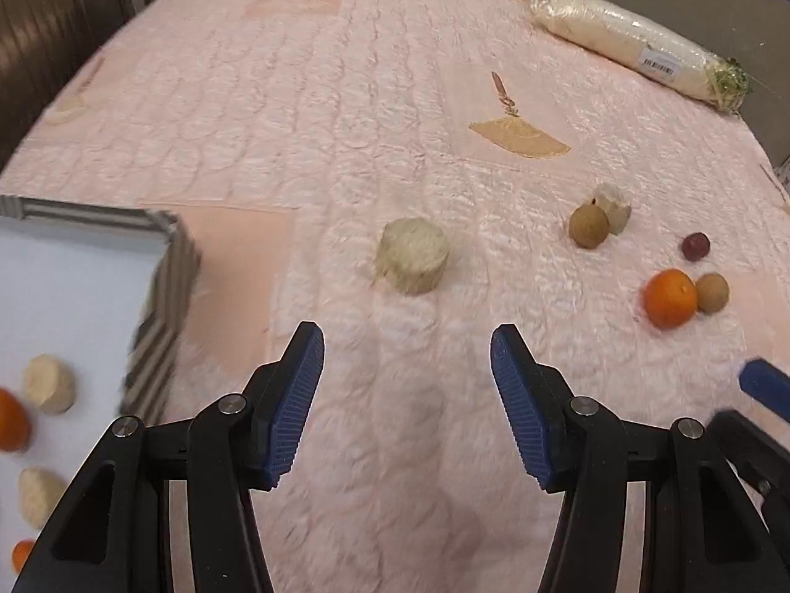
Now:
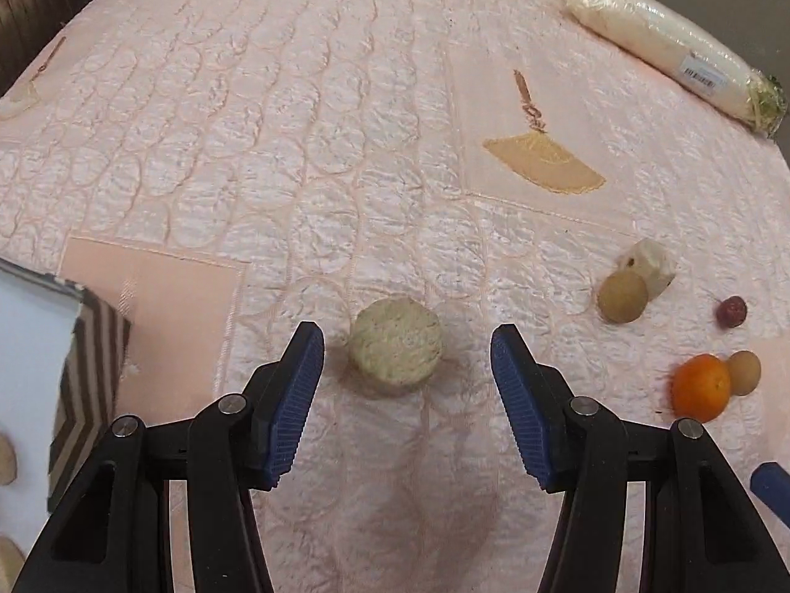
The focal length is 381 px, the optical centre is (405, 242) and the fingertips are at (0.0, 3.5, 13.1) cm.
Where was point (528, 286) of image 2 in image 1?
[511, 220]
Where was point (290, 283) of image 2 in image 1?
[330, 220]
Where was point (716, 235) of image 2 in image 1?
[677, 189]
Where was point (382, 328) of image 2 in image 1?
[402, 237]
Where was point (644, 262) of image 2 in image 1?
[603, 199]
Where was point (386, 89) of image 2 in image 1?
[391, 91]
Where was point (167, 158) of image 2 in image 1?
[223, 143]
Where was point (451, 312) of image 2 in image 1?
[452, 238]
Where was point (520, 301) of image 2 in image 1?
[505, 230]
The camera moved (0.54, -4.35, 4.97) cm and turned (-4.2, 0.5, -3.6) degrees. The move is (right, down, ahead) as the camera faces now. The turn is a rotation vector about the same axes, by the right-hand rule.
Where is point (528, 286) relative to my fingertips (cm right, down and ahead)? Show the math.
Same point in image 1: (511, 220)
Lens distortion: small
Corrected for the turn = (511, 220) rotated by (4.2, -0.5, 3.6) degrees = (510, 199)
Shift in y = 199 - 286 = -87 px
Pixels from centre = 199 - 242 = -43 px
Depth = (focal length · move down - pixels from centre · move ahead) / shift = (381 · (-4.35) - (-43) · 4.97) / (-87) = (-1657.35 - (-213.71)) / (-87) = -1443.64 / (-87) = 16.6 cm
Right of the camera ≈ 5.6 cm
Down from the camera ≈ 2.0 cm
Offset = (right, down, depth) - fingertips = (5.6, 2.0, 16.6) - (0.0, 3.5, 13.1) = (5.6, -1.5, 3.5) cm
Between the fingers? no
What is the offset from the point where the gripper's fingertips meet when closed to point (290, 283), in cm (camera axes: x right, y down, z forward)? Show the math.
Same point in image 1: (330, 220)
Lens distortion: small
Corrected for the turn = (330, 220) rotated by (4.2, -0.5, 3.6) degrees = (328, 187)
Shift in y = 187 - 283 = -96 px
Pixels from centre = 187 - 242 = -55 px
Depth = (focal length · move down - pixels from centre · move ahead) / shift = (381 · (-4.35) - (-55) · 4.97) / (-96) = (-1657.35 - (-273.35)) / (-96) = -1384 / (-96) = 14.4 cm
Right of the camera = (x - centre x) · depth / focal length = (290 - 405) · 14.4 / 381 = -4.3 cm
Down from the camera = (y - centre y) · depth / focal length = (283 - 242) · 14.4 / 381 = 1.5 cm
Offset = (right, down, depth) - fingertips = (-4.3, 1.5, 14.4) - (0.0, 3.5, 13.1) = (-4.3, -2.0, 1.3) cm
Between the fingers? no
